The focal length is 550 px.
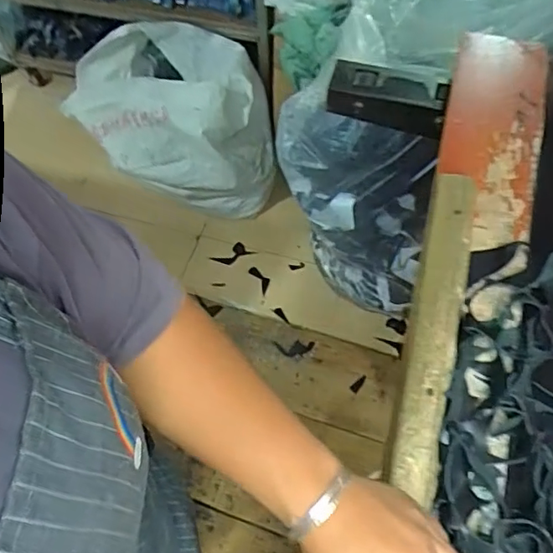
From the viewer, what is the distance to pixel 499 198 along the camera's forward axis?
60.6 centimetres

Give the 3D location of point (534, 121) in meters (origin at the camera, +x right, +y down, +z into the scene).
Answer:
(0.314, -0.188, 0.665)

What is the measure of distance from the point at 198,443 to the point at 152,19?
1.406 metres

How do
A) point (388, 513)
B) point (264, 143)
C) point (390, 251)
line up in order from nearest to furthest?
point (388, 513)
point (390, 251)
point (264, 143)

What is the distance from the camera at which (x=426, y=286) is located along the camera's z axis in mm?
507

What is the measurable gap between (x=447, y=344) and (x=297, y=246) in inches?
48.68

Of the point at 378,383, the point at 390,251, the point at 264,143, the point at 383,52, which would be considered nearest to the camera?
the point at 383,52

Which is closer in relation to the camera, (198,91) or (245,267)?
(198,91)

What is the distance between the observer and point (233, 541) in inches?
48.66

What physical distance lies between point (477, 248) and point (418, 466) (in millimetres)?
252

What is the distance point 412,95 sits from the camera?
73.2 centimetres

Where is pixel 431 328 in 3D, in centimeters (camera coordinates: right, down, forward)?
(13.6, 4.5, 47.9)

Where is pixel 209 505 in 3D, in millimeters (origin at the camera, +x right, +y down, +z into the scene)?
(-155, 532, 1272)

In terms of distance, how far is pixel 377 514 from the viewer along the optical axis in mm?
367

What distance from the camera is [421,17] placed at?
94.3 cm

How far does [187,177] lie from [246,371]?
124.6 cm

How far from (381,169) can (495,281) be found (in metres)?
0.406

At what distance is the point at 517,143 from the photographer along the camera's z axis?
0.647 m

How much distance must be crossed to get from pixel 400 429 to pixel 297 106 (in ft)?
2.190

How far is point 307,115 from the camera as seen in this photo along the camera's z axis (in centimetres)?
93.2

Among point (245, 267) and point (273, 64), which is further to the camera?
point (245, 267)

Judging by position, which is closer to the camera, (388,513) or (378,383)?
(388,513)

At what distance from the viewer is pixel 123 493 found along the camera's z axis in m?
0.274
